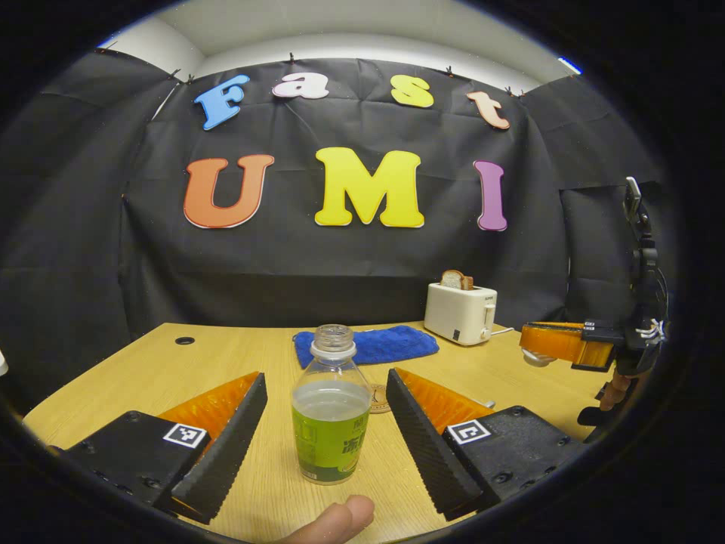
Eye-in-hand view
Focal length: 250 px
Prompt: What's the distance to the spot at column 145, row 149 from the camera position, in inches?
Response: 18.3 in.

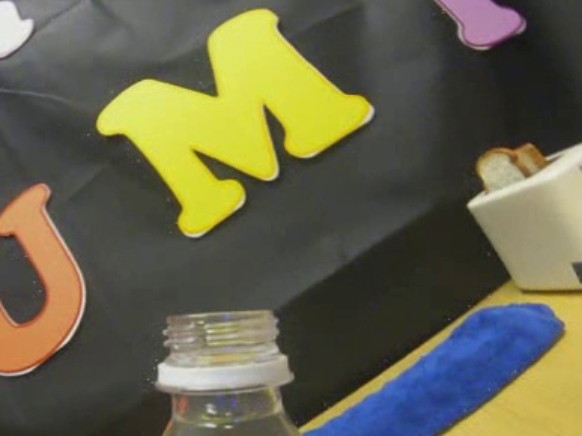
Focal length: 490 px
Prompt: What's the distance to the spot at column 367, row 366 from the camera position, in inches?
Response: 23.8 in.

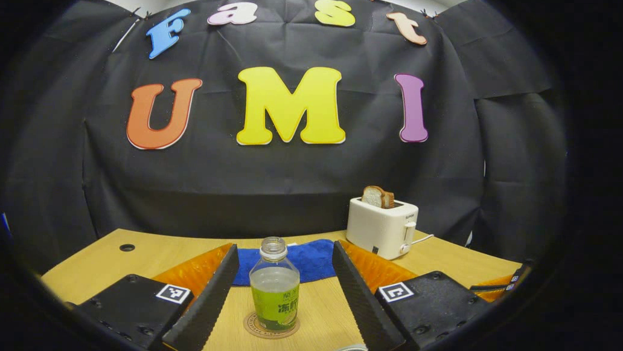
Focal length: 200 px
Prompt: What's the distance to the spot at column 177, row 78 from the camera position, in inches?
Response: 17.5 in.

